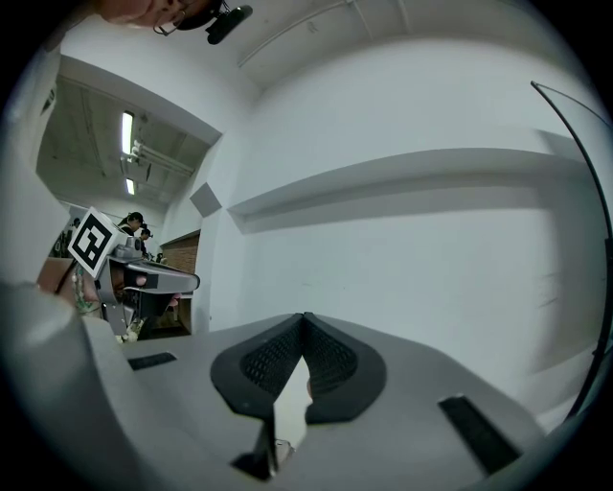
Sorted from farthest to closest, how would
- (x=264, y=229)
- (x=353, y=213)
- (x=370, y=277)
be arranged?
(x=264, y=229) > (x=353, y=213) > (x=370, y=277)

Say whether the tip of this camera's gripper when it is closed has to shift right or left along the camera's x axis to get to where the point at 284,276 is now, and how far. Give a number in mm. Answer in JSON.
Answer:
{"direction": "left", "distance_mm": 111}

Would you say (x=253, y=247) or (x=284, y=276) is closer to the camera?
(x=284, y=276)

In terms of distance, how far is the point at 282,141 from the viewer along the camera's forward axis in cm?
72.7

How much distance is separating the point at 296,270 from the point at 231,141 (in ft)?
3.646

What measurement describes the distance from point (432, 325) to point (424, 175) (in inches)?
21.90

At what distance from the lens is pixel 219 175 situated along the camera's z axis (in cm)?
86.4

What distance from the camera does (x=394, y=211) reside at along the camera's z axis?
50.6 centimetres

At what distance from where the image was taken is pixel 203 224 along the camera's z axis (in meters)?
1.066

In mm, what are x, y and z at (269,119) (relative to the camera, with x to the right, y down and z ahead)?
(-293, -961, 895)

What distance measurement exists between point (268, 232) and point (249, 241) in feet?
0.640

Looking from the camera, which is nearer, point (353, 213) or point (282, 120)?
point (353, 213)

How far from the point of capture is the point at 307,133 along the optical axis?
2.058ft

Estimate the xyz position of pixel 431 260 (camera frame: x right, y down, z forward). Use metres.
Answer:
(0.430, 0.059, 0.408)

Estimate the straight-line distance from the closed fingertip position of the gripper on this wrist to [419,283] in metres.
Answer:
0.510

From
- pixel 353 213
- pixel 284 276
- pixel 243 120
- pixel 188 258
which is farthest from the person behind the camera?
pixel 188 258

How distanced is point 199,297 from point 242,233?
0.585 m

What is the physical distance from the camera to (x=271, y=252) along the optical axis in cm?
81.9

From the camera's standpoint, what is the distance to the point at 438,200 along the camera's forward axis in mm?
417

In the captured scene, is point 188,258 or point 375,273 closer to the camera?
point 375,273

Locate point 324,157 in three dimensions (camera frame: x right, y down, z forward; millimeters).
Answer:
(69, -352, 539)

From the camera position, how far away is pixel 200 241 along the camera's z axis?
3.396 feet

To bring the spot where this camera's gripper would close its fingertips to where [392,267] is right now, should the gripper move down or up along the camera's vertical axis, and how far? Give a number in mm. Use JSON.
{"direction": "down", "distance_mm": 33}

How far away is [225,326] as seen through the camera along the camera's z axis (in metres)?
0.831

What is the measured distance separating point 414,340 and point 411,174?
0.617m

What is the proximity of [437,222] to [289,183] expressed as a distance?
0.613 metres

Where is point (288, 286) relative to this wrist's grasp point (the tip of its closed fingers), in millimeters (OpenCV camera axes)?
(-88, 165, 607)
